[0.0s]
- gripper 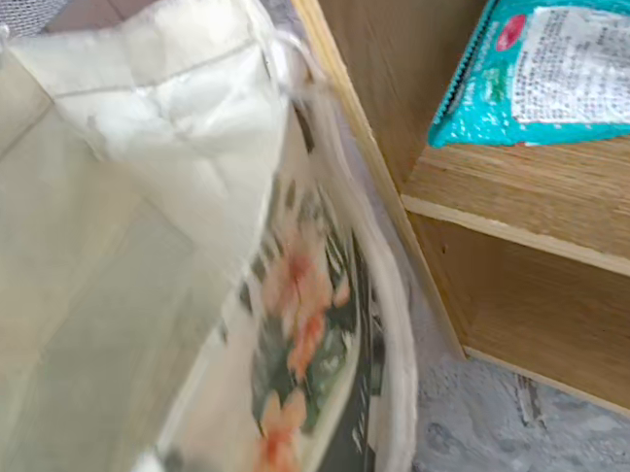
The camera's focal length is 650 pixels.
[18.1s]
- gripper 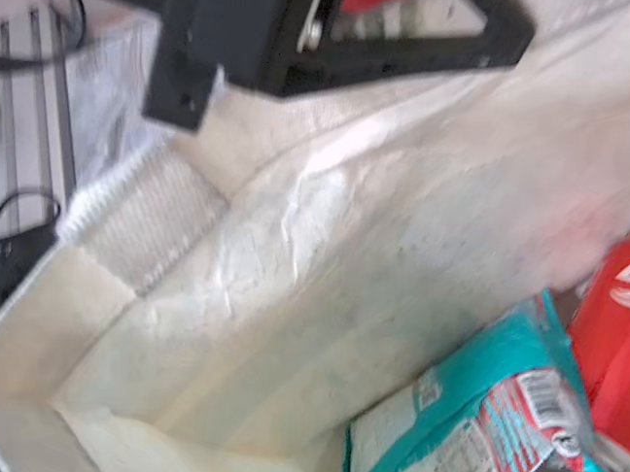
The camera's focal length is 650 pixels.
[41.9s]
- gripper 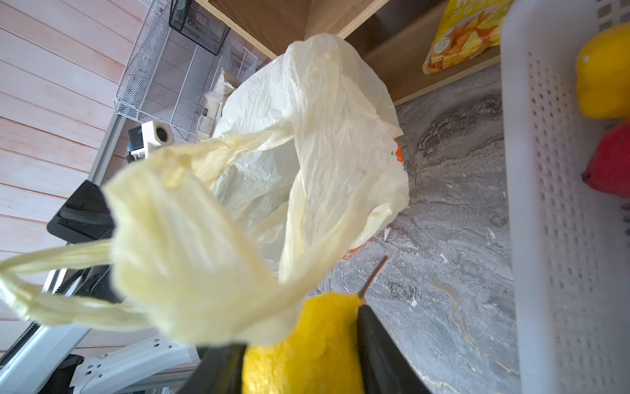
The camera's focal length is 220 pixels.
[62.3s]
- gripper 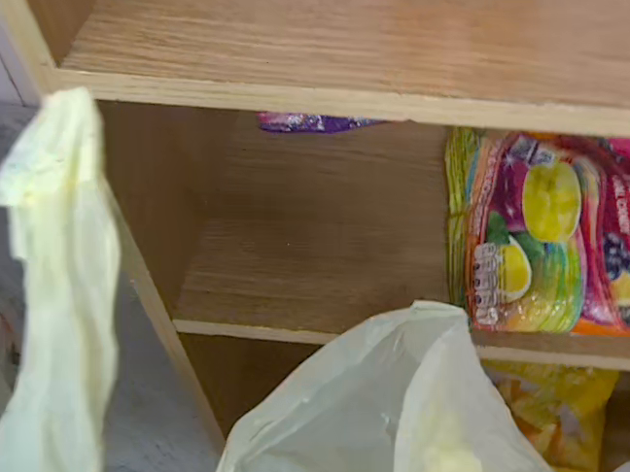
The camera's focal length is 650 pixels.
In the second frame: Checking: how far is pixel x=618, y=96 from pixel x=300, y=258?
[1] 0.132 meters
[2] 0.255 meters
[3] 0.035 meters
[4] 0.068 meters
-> [1]
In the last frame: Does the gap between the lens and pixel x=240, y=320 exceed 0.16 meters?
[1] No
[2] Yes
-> [2]
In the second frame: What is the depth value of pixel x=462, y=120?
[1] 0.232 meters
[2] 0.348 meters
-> [1]
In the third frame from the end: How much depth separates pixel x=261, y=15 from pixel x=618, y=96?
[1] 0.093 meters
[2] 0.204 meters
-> [1]
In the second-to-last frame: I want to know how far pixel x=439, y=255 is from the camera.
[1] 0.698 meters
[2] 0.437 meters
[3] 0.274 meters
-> [3]
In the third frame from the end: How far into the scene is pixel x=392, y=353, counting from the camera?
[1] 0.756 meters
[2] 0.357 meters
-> [2]
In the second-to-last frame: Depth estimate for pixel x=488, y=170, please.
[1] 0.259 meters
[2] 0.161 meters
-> [1]
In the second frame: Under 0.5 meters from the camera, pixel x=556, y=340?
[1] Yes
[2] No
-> [1]
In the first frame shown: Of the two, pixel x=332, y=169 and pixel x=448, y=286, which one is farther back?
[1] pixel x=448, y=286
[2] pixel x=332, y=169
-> [1]
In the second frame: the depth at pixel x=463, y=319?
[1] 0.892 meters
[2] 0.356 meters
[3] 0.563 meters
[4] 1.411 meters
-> [2]
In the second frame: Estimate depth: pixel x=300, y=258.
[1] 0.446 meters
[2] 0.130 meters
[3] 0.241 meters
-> [3]
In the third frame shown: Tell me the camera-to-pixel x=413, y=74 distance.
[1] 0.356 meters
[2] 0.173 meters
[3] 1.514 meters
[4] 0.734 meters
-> [1]
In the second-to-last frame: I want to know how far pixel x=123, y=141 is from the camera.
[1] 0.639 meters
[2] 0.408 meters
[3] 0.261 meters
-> [1]
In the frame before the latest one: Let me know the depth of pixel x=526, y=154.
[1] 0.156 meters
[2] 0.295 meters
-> [1]
